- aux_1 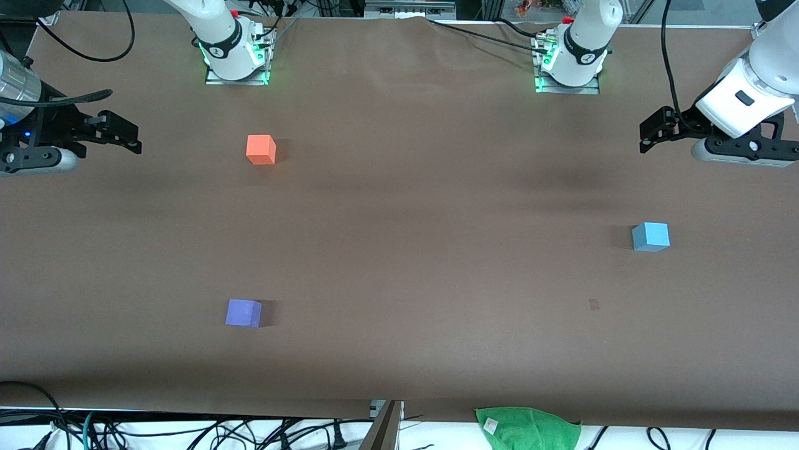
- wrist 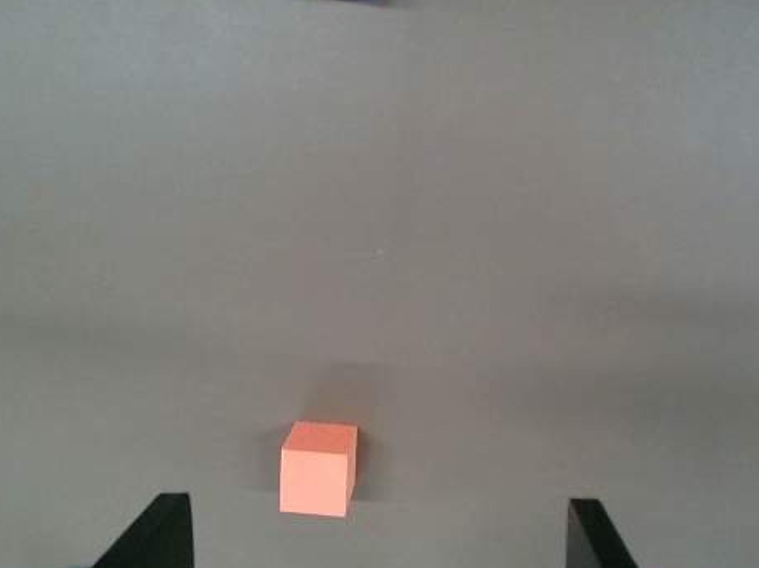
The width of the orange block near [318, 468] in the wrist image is 6.6 cm.
